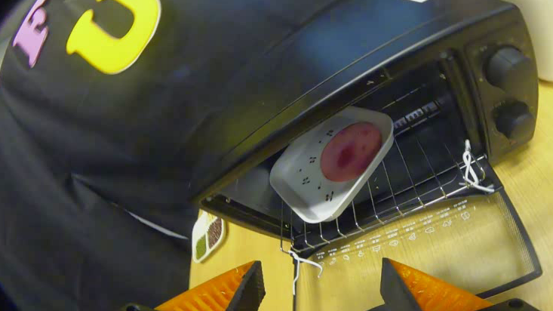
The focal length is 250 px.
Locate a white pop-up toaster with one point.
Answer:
(533, 17)

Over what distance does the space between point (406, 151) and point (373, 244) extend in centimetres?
13.5

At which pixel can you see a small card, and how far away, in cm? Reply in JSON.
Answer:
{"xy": [208, 238], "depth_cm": 54.2}

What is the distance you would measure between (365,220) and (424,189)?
0.244 ft

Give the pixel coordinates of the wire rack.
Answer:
(394, 190)

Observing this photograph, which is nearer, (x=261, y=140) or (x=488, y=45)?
(x=488, y=45)

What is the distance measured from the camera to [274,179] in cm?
30.8

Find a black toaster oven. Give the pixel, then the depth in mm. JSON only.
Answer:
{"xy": [364, 55], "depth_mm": 141}

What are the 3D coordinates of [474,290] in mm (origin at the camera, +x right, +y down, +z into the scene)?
(173, 143, 137)

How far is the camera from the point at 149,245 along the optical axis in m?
0.711

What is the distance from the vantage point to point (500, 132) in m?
0.145

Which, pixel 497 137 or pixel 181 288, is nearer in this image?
pixel 497 137

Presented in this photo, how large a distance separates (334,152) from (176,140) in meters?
0.562

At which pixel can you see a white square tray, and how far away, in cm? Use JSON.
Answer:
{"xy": [330, 164], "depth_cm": 27.0}

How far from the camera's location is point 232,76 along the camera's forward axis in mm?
587

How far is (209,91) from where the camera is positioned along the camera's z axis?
0.610m

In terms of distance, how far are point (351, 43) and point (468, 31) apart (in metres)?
0.091

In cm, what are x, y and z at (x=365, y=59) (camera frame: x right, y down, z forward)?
(5.3, -7.1, 13.7)

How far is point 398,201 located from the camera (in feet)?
0.748

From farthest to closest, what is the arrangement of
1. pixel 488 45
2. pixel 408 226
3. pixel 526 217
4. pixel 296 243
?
pixel 296 243 > pixel 408 226 > pixel 526 217 > pixel 488 45

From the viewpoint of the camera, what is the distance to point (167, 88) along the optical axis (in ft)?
1.965

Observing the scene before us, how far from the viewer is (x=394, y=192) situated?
0.241 metres
